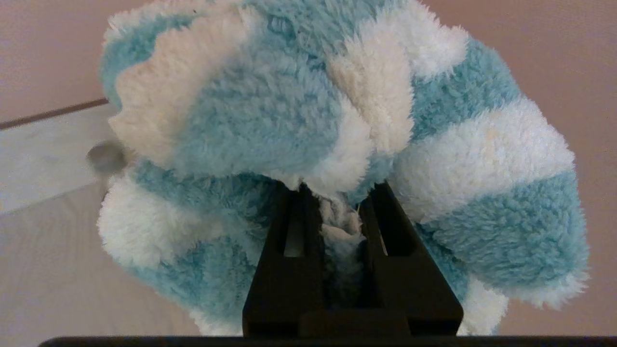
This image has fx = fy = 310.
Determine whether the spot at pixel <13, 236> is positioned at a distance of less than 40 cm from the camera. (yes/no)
no
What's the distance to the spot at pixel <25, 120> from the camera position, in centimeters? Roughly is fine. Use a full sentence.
The spot at pixel <25, 120> appears at a camera distance of 49 cm.
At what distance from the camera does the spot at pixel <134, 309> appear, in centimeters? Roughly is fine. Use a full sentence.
The camera sees the spot at pixel <134, 309> at a depth of 44 cm.
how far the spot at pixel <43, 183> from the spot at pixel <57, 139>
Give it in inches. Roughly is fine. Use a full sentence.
The spot at pixel <43, 183> and the spot at pixel <57, 139> sit about 4 in from each other.
